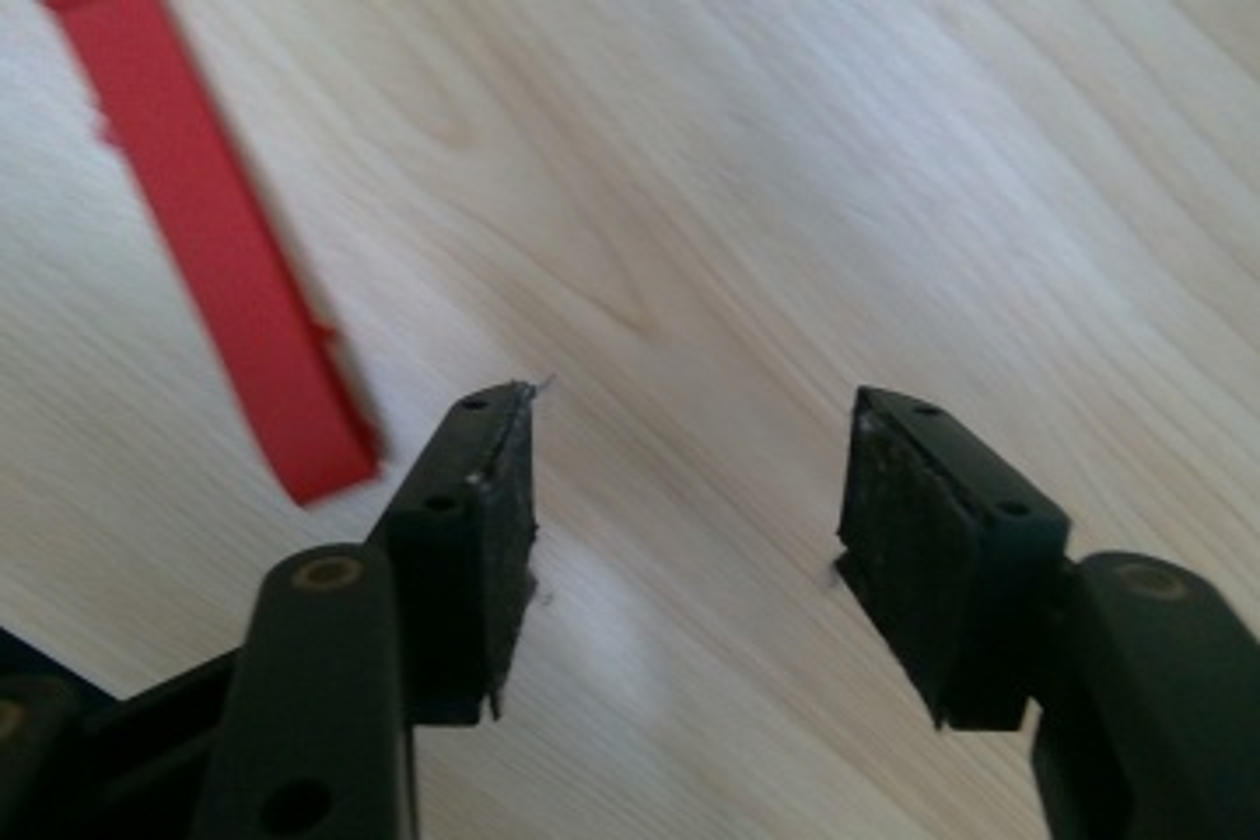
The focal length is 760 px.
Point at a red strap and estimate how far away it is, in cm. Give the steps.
Pixel: (316, 439)
Edges: (171, 257), (259, 214)
Apparent span = √((259 − 171)² + (257 − 214)²) = 98 px
True span ≈ 1.8 cm
Distance = focal length × true span / apparent span = 760 × 1.8 / 98 = 14.0 cm
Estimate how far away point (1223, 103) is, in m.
0.151
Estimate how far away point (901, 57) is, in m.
0.142
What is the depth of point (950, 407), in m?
0.162
